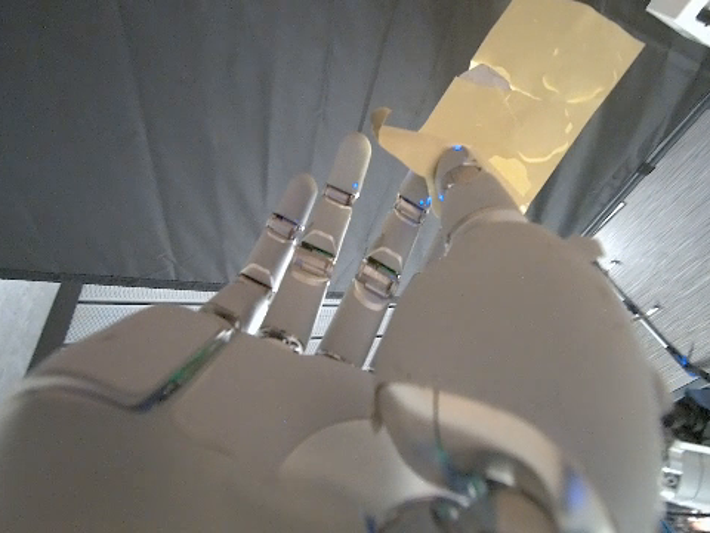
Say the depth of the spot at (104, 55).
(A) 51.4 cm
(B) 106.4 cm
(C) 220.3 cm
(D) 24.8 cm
(A) 51.4 cm
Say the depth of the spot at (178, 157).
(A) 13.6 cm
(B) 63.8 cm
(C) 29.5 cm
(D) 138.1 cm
(B) 63.8 cm
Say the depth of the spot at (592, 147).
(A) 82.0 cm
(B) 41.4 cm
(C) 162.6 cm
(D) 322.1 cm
(A) 82.0 cm
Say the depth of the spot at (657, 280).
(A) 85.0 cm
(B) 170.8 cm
(B) 170.8 cm
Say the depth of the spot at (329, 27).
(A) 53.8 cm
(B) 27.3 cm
(A) 53.8 cm
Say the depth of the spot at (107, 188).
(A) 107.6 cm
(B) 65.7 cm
(B) 65.7 cm
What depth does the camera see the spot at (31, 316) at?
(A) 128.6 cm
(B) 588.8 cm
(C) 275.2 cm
(A) 128.6 cm
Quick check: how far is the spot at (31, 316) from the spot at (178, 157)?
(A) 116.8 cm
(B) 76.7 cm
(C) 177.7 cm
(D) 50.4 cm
(A) 116.8 cm
